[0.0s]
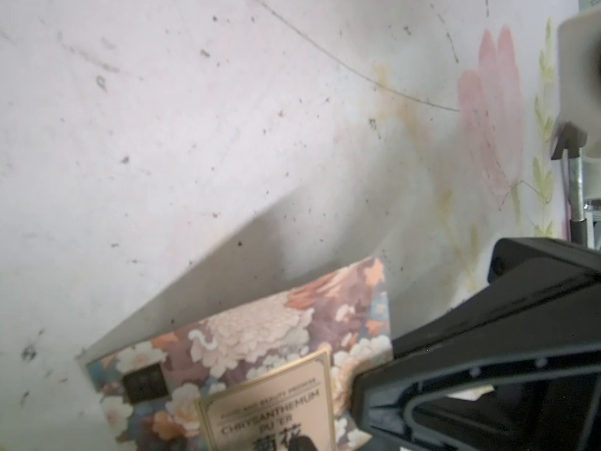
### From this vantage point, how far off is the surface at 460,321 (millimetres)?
119 mm

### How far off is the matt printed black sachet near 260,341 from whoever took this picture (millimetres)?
92 mm

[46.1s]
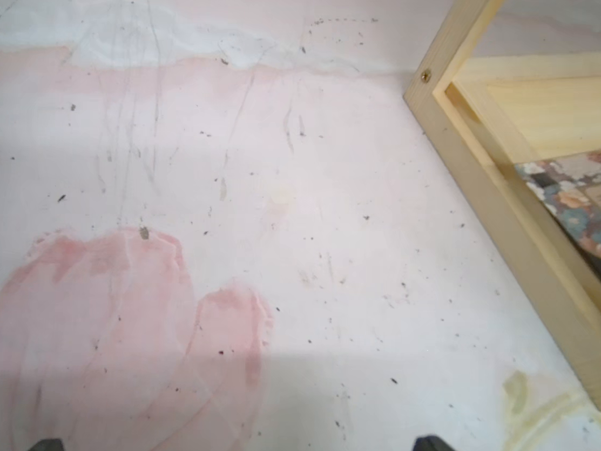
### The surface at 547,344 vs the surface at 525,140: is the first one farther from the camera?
no

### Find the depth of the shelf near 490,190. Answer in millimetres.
200 mm

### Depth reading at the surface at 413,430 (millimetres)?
139 mm

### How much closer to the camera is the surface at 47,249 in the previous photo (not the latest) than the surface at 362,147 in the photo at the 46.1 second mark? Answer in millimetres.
147 mm

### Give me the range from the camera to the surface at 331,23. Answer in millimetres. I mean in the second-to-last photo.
140 mm

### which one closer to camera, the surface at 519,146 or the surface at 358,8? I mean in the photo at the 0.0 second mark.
the surface at 358,8

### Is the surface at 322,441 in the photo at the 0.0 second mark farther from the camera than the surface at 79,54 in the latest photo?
no

